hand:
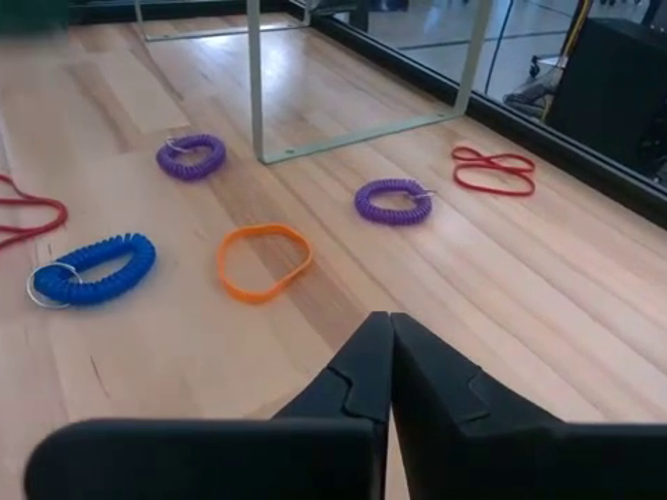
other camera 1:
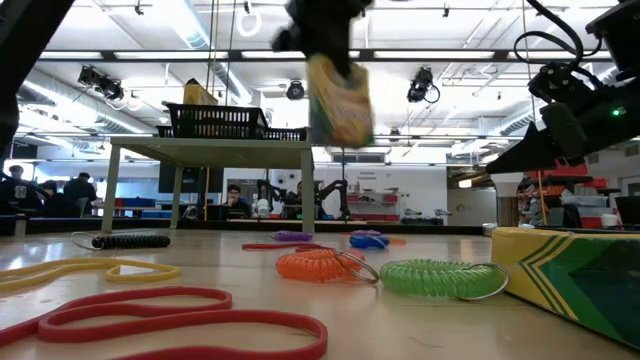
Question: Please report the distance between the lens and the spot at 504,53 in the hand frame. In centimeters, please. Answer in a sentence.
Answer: I'd estimate 331.9 cm.

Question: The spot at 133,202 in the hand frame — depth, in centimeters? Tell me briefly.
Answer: Roughly 30.2 cm from the viewpoint.

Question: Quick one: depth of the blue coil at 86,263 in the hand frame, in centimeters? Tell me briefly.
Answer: Estimated at 24.9 cm.

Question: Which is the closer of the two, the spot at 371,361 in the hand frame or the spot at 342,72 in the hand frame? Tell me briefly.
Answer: Closer: the spot at 371,361 in the hand frame

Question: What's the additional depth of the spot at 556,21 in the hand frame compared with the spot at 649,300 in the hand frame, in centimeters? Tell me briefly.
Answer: Roughly 371.6 cm farther from the camera.

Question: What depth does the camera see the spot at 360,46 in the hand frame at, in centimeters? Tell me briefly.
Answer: Depth: 56.7 cm.

